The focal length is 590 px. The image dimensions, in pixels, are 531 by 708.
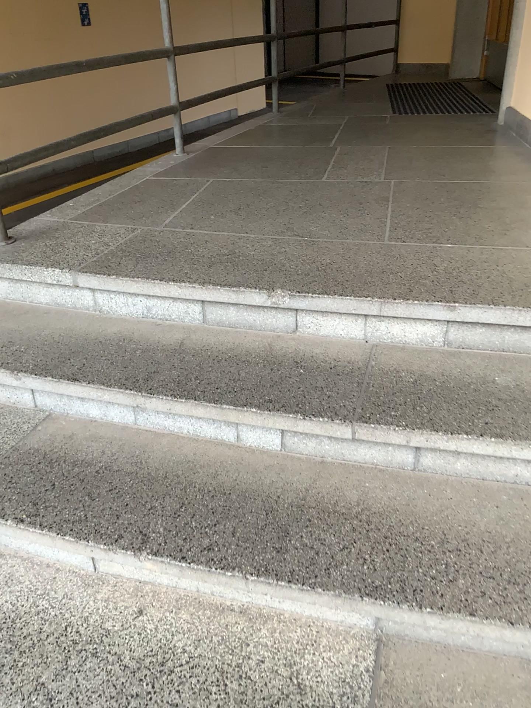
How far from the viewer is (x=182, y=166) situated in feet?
9.19

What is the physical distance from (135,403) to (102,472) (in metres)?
0.18

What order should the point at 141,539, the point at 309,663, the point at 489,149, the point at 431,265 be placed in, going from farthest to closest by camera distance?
the point at 489,149, the point at 431,265, the point at 141,539, the point at 309,663

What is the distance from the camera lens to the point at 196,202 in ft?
7.40

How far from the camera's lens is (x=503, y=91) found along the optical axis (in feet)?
10.9

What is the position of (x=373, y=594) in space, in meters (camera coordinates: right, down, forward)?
(0.20, 0.45, 1.07)

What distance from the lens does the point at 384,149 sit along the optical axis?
298 cm

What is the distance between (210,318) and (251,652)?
865 millimetres

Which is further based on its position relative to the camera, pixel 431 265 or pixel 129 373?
pixel 431 265

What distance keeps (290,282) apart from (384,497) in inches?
24.3

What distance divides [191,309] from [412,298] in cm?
62

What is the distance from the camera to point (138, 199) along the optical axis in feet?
7.60

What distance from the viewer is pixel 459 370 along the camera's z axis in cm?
141

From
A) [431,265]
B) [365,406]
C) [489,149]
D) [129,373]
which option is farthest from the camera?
[489,149]

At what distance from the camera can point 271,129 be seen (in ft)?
11.8

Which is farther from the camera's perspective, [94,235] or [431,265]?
[94,235]

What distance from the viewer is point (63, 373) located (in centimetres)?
151

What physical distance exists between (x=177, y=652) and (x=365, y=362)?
30.3 inches

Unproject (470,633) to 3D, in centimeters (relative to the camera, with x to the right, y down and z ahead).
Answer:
(36, 50, 102)

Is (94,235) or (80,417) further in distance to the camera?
(94,235)

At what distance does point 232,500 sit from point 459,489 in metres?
0.49

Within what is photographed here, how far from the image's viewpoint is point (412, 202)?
216 centimetres

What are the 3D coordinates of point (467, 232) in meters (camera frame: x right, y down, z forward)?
(0.64, -0.36, 1.85)
